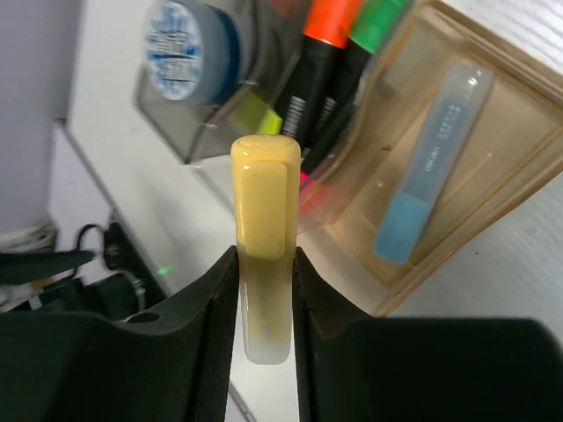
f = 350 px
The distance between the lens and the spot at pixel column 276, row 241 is 131 mm.
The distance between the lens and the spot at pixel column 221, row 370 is 95 mm.
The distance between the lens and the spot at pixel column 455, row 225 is 205 mm.
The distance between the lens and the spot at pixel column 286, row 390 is 344 mm.
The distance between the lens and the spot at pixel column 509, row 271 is 192 mm.
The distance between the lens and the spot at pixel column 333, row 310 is 82 mm.
